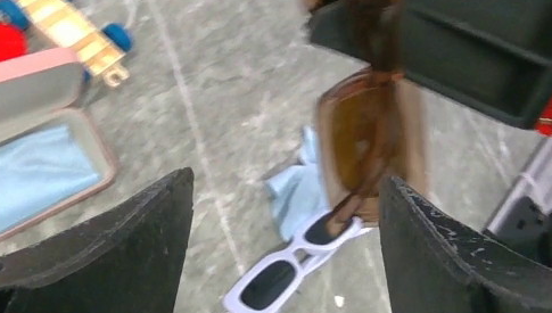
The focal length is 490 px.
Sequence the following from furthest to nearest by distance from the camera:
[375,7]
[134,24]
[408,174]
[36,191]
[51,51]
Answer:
1. [134,24]
2. [36,191]
3. [51,51]
4. [408,174]
5. [375,7]

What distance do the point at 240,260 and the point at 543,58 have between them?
31.3cm

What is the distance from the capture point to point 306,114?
502mm

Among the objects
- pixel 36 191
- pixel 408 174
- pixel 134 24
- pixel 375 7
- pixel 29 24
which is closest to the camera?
pixel 375 7

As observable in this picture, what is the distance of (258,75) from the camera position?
0.493 metres

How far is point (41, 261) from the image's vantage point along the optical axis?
0.084 meters

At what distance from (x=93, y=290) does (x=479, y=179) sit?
56.0 cm

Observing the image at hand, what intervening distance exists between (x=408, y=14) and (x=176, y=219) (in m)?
0.100

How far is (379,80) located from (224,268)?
10.91 inches

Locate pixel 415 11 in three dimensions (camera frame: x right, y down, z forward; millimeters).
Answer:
(47, -49, 160)

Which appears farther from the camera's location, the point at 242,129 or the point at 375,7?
the point at 242,129

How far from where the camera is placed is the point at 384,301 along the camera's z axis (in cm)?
46.2

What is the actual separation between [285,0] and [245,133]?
0.178 metres

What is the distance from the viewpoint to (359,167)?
19.8cm

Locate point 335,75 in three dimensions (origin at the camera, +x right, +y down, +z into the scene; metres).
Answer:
(0.066, -0.090, 0.536)

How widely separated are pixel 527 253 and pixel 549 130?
1.222ft

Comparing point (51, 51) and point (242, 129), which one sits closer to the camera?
point (51, 51)

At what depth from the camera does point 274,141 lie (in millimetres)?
474

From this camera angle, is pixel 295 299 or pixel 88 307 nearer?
pixel 88 307

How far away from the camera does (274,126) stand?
480 mm

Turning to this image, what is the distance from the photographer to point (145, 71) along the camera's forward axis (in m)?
0.444

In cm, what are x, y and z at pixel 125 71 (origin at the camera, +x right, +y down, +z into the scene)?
(-13.2, -7.6, 43.7)

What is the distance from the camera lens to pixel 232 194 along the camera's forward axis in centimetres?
43.7
